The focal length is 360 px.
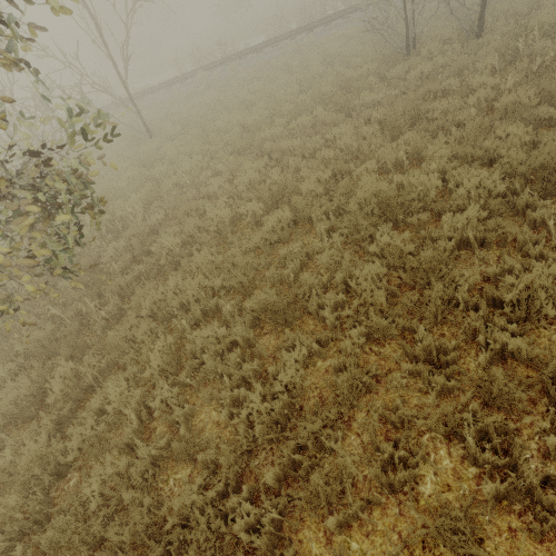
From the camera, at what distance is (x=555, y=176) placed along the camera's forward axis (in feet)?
16.6

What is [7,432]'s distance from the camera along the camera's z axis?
17.6 feet

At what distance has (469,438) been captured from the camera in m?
3.16

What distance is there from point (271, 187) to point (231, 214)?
1088mm

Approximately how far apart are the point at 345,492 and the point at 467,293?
2514 mm

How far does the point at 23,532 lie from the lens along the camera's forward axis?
13.2ft

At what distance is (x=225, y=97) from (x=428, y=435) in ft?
52.0

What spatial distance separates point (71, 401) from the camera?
5027mm

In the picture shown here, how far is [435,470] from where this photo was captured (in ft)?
11.2

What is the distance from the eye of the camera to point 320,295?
16.4 ft

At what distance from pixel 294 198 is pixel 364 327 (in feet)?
9.80

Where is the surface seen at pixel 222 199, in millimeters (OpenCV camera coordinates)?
(-1280, -1819, 7992)

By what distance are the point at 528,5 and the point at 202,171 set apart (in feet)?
36.6

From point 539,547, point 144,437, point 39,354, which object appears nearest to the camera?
point 539,547

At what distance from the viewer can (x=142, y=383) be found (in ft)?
16.2

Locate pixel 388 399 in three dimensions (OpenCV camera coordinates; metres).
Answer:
(1.17, 1.29, 3.99)

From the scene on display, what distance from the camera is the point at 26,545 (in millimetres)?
3909

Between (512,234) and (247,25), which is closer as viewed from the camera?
(512,234)

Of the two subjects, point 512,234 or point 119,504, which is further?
point 512,234

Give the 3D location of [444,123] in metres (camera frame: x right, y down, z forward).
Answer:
(3.64, -3.42, 7.86)

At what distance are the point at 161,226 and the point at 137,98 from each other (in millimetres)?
17836

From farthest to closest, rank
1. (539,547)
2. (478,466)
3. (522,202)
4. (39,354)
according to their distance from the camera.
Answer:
(39,354) → (522,202) → (478,466) → (539,547)

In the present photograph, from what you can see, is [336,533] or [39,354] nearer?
[336,533]
